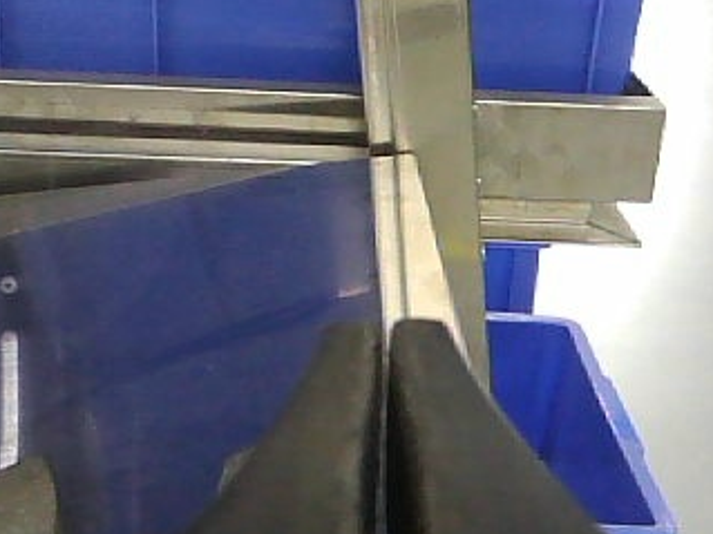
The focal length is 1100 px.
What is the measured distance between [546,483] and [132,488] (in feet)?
1.064

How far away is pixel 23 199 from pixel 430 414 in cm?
56.8

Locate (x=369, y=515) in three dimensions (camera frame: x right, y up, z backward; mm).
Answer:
(1, -20, -92)

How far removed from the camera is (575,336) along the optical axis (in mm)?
1237

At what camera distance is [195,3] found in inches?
27.49

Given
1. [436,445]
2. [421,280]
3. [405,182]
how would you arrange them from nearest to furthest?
[436,445], [421,280], [405,182]

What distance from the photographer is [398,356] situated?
11.7cm

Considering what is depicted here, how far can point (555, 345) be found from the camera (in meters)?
1.264

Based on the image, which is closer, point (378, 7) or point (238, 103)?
point (378, 7)

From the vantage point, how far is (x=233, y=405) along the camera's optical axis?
43.4 centimetres

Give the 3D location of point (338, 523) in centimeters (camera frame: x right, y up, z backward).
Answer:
(-0.1, -1.9, -8.4)

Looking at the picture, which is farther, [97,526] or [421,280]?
[421,280]

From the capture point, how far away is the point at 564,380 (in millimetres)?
1259

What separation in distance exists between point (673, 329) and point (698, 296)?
13.6cm

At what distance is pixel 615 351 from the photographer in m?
1.906

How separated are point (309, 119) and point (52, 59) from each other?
6.91 inches

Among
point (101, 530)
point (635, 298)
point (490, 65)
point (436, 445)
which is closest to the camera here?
point (436, 445)

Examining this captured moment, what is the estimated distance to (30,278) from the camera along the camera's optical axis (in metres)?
0.544

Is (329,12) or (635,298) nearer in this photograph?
(329,12)

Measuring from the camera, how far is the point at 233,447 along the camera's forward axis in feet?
1.352

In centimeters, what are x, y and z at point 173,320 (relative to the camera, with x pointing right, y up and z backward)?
(-8.1, -2.3, -49.6)

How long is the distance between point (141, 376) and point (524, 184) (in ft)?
1.104

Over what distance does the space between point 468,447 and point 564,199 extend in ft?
2.112
